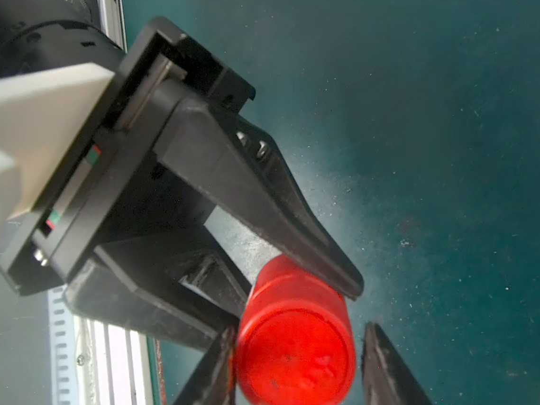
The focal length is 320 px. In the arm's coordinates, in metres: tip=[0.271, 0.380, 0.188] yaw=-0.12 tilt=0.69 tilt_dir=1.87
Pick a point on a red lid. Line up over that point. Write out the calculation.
Red lid: pixel (294, 364)
Going straight down, the gripper lands at: (294, 344)
Error right in the picture ≈ 0.005 m
Error up in the picture ≈ 0.000 m
Picture right, in the arm's axes = (cos(yaw), sin(yaw)) = (cos(-0.12), sin(-0.12)) = (0.993, -0.120)
Picture up, in the arm's axes = (-sin(yaw), cos(yaw)) = (0.120, 0.993)
Move = error right × picture right + error up × picture up = 0.005 × (0.993, -0.120) + 0.000 × (0.120, 0.993) = (0.005, -0.001) m
Goal = tip + move = (0.271, 0.380) + (0.005, -0.001) = (0.276, 0.379) m
Length of the move = √(0.005² + (-0.001)²) = 0.005 m
Lined up already (within 0.02 m)? 0.005 < 0.02, so yes
